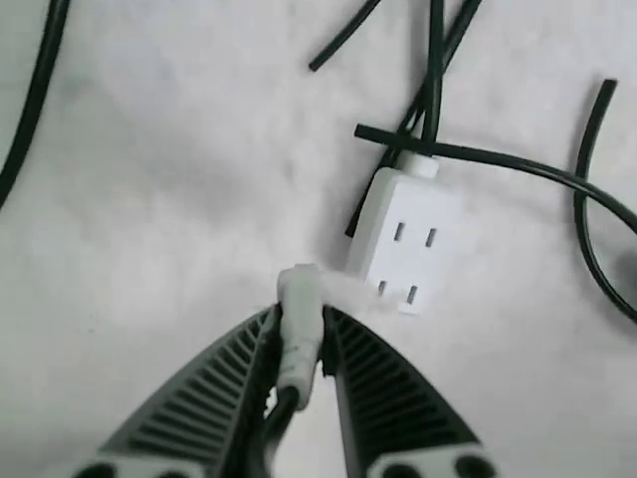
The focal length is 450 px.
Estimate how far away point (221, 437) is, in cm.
8.4
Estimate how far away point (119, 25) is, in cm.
15.9
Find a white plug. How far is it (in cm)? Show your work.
Pixel: (405, 238)
Endpoints: (387, 295), (432, 159)
Span in pixels = √((432 - 387)² + (295 - 159)²) = 143 px
Real span ≈ 5.5 cm
Distance = focal length × real span / span in pixels = 450 × 5.5 / 143 = 17.3 cm
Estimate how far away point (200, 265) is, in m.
0.190
